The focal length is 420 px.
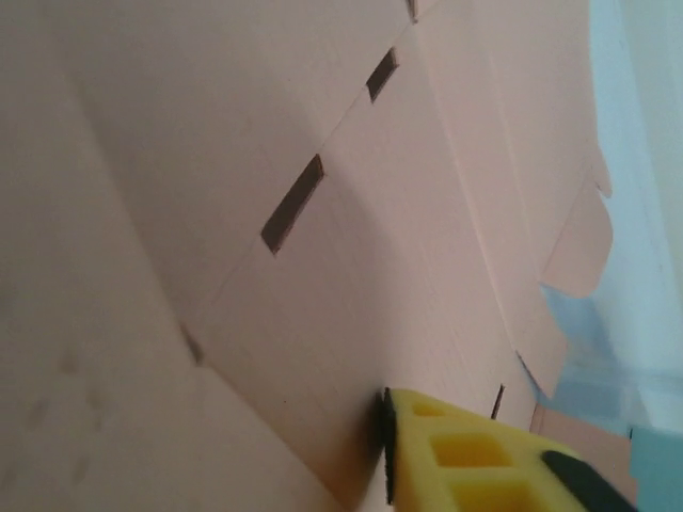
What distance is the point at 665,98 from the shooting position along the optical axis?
40.2cm

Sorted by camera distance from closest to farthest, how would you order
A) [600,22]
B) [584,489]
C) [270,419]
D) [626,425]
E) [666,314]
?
[584,489] → [270,419] → [600,22] → [626,425] → [666,314]

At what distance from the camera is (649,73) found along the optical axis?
1.273 feet

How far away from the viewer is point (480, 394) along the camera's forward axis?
15.2cm

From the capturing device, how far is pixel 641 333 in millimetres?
410

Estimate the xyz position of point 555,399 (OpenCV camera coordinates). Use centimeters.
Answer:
(11.4, 7.7, 22.2)

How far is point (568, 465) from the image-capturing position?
0.196 ft

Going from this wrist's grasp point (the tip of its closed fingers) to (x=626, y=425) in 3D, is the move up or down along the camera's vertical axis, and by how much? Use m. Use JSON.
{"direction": "down", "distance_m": 0.114}

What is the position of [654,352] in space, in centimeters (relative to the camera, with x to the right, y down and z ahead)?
(34.9, 10.9, 46.4)

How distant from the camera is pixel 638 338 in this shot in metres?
0.401

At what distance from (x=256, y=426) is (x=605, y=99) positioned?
0.354 meters

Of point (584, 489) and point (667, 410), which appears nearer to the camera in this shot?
point (584, 489)

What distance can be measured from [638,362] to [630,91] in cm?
25.4

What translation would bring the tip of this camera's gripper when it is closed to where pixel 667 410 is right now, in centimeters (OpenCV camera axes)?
(40.8, 16.0, 43.0)

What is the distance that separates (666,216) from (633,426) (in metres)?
0.268

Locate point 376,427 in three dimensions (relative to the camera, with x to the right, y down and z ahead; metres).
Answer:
(0.008, 0.043, 0.104)

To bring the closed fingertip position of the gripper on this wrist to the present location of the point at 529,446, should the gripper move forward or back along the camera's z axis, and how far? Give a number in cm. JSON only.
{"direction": "back", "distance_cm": 2.8}

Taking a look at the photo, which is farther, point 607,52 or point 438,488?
point 607,52

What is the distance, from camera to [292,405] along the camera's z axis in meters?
0.081

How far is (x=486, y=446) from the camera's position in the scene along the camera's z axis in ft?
0.225

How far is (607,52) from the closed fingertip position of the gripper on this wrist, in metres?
0.353

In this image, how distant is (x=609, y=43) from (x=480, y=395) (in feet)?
1.032

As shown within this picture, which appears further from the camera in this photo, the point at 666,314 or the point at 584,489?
the point at 666,314

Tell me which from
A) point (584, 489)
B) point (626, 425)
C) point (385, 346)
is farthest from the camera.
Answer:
point (626, 425)

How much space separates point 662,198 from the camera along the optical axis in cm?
48.4

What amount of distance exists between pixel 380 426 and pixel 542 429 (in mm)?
134

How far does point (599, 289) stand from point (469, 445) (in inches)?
10.94
